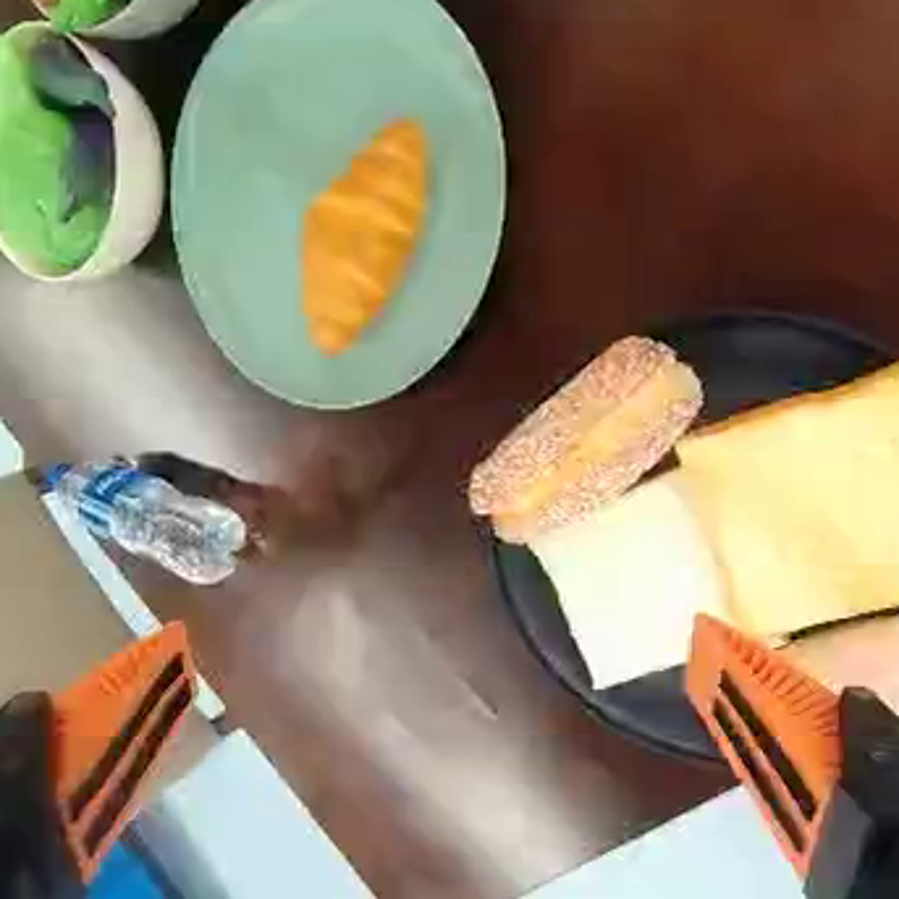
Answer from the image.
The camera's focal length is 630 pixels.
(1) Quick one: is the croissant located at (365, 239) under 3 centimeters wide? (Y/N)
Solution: N.
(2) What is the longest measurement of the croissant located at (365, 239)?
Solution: I'd put the croissant located at (365, 239) at 13.7 centimeters.
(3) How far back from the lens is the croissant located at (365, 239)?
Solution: Approximately 36.8 centimeters.
